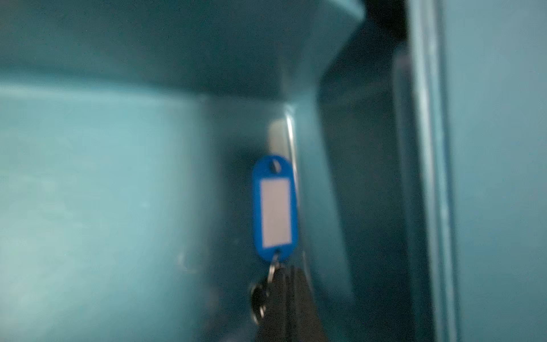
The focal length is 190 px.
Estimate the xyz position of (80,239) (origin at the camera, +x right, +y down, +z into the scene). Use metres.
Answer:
(-0.086, 0.027, 0.083)

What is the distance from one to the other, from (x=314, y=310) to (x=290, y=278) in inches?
0.81

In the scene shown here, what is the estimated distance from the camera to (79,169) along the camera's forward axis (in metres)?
0.080

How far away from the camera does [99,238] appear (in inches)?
3.40

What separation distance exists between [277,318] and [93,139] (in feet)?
0.326

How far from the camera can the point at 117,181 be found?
0.087 meters

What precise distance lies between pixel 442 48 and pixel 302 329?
0.080 m

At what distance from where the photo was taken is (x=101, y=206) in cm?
8.5

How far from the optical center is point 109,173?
0.085 metres

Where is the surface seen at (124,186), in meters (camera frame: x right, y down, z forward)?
(-0.072, 0.006, 0.088)

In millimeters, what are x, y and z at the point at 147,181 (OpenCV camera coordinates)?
(-64, 5, 94)

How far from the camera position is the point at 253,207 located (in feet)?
0.438

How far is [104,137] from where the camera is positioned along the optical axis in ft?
0.273

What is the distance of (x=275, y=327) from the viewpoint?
0.196 ft

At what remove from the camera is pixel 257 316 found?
13.0 centimetres
